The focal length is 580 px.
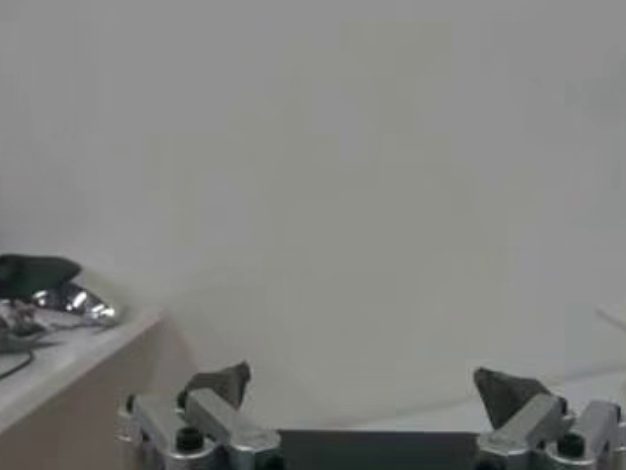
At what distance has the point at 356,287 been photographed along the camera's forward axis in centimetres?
71.7

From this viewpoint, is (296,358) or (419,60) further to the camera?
(296,358)

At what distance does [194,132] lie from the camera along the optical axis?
0.722m

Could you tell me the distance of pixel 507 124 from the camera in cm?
66.4

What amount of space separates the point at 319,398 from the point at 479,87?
431mm

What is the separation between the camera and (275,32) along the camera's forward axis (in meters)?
0.691

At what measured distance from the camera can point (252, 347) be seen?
0.748 metres

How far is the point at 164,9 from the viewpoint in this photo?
2.323 feet

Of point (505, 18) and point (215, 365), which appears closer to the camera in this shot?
point (505, 18)

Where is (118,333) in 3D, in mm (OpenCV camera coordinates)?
(-214, 109, 651)

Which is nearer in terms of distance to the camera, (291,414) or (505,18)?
(505,18)

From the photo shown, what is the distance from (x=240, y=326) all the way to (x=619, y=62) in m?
0.552

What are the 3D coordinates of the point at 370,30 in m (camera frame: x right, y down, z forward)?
(0.067, -0.238, 0.674)

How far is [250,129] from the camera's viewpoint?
0.710 metres

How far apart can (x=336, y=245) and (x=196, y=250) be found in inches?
7.06

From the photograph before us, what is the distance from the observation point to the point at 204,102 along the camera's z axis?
715 mm

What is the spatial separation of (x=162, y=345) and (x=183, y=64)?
0.358m

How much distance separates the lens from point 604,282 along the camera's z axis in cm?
67.2

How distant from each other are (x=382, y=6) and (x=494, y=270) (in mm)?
338

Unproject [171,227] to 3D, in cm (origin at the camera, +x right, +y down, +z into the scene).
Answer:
(-17.8, -0.9, 74.2)

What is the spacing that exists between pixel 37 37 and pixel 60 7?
4.8 cm
